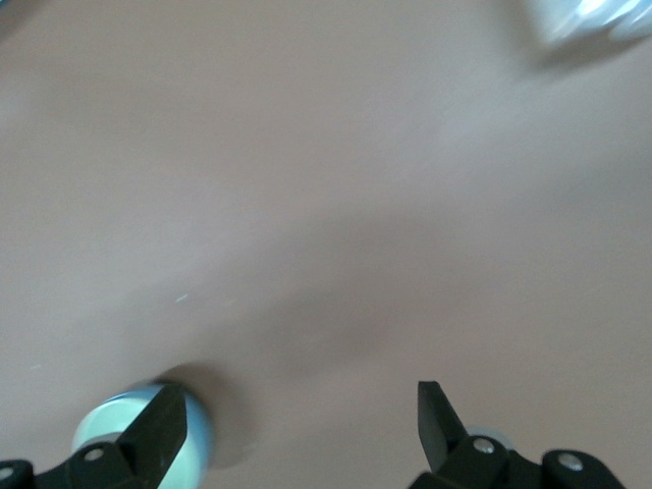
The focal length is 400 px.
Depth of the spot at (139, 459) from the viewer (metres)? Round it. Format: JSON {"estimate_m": 0.11}
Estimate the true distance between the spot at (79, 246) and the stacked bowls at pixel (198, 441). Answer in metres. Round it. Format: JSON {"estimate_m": 0.26}
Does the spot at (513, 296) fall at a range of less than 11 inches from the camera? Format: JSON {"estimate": false}
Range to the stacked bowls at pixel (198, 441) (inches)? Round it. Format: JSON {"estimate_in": 16}
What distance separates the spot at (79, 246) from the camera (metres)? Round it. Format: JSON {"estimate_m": 0.46}
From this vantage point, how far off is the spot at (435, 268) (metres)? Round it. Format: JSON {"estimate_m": 0.38}
